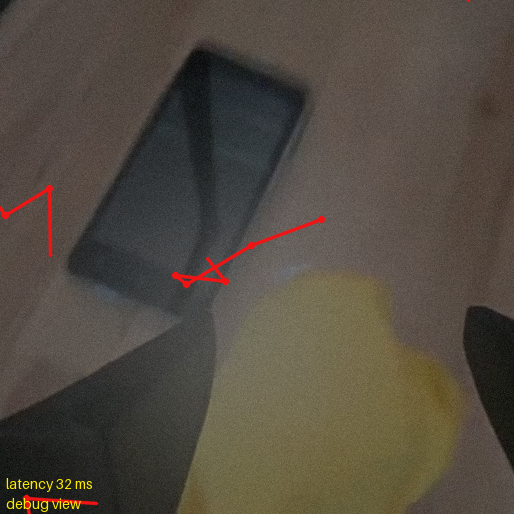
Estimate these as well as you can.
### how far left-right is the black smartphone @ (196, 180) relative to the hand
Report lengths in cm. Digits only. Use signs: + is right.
-6.7

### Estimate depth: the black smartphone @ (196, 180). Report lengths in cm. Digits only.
24.5

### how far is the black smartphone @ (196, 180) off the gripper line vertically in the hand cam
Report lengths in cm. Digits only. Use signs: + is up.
0.8

